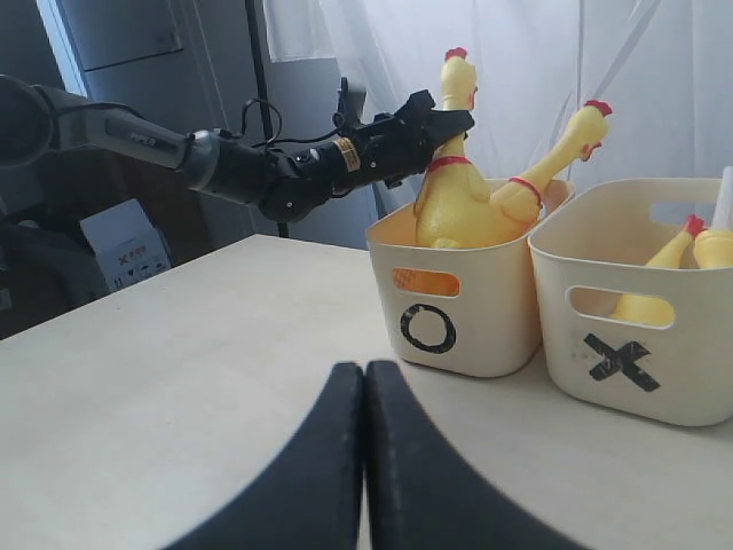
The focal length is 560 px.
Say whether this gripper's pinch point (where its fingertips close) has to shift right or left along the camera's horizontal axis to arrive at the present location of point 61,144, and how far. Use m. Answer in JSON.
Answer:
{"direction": "left", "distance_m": 0.236}

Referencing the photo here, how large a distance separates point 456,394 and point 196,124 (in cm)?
174.4

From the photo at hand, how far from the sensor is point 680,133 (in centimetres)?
71.5

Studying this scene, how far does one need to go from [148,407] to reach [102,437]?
0.176ft

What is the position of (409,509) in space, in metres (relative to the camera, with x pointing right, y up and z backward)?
(0.005, -0.030, -0.066)

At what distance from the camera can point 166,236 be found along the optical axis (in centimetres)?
212.7

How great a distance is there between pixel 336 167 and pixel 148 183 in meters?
1.734

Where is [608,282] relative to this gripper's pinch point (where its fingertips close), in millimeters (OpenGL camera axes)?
(188, 8, -315)

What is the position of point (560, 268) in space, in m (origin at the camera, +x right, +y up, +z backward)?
(0.159, -0.014, -0.458)

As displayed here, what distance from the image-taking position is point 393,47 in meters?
1.031

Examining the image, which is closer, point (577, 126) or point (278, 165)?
point (278, 165)

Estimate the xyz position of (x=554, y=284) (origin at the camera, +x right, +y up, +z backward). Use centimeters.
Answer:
(15.8, -2.8, -46.9)

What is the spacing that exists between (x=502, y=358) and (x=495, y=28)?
1.735 feet

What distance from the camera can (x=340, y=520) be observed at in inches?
2.52

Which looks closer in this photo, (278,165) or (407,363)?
(278,165)

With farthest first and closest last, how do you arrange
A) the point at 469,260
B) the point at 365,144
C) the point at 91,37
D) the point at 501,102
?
the point at 91,37 > the point at 501,102 > the point at 365,144 > the point at 469,260

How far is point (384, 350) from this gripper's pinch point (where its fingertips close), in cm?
53.0

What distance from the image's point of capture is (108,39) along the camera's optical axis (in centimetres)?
223.5

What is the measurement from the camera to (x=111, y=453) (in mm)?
549

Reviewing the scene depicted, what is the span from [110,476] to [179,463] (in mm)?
63

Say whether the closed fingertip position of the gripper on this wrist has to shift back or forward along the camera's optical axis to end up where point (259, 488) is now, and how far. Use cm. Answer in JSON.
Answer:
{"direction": "back", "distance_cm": 4.8}

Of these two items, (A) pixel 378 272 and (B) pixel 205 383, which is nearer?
(A) pixel 378 272

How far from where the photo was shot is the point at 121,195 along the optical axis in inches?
79.46

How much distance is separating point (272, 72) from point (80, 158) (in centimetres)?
95.1

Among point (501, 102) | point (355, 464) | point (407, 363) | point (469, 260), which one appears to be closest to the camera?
point (355, 464)

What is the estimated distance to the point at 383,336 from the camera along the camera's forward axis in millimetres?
675

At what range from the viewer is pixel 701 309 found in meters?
0.405
